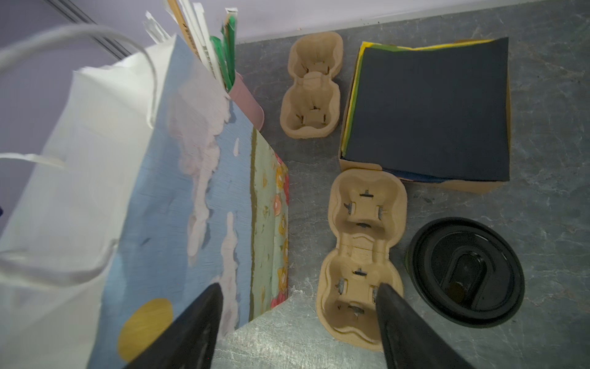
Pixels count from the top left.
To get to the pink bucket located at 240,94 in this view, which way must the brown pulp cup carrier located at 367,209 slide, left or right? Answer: Left.
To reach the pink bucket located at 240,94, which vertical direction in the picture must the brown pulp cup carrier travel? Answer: Up.
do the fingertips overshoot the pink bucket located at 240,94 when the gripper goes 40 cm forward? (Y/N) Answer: Y.
